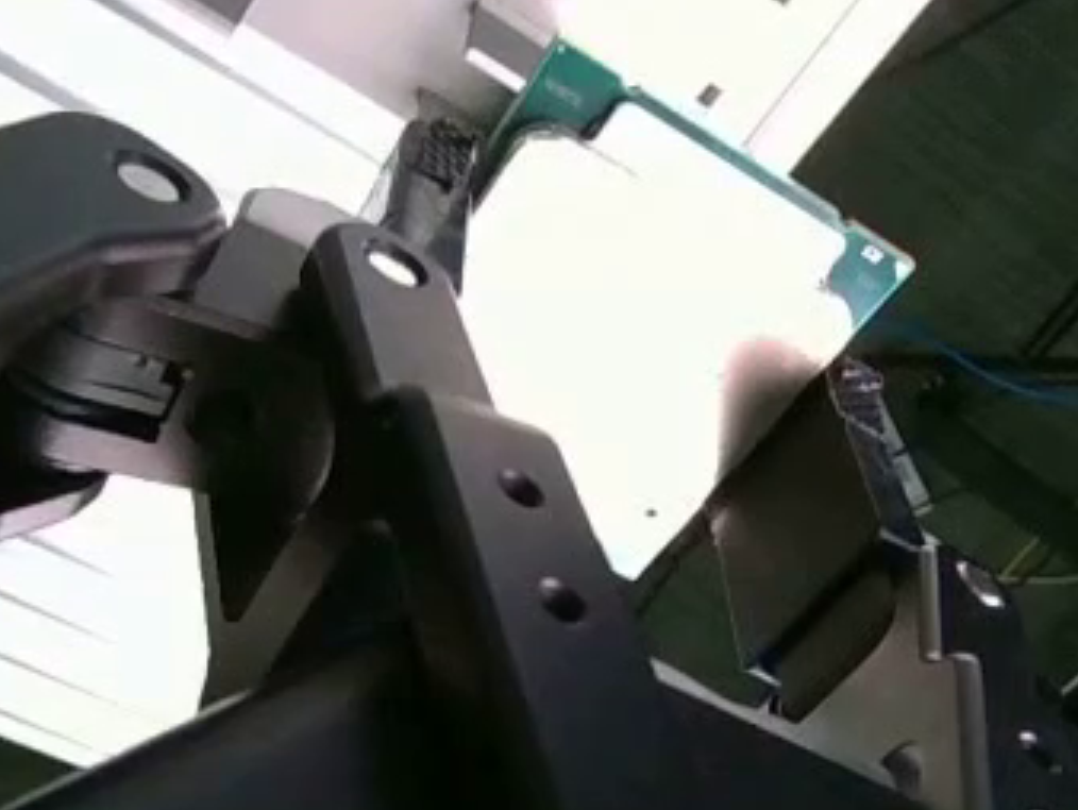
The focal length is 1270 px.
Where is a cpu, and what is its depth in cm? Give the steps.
Location: (690, 247)
Opposite edges: (491, 169), (767, 416)
Size in the image = √((767 − 491)² + (416 − 169)²) = 370 px
True size ≈ 4.6 cm
Distance from the camera = focal length × true size ÷ size in the image = 1270 × 4.6 ÷ 370 = 15.8 cm
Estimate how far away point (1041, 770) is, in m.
0.102
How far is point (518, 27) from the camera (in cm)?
40.9
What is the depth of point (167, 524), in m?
0.553
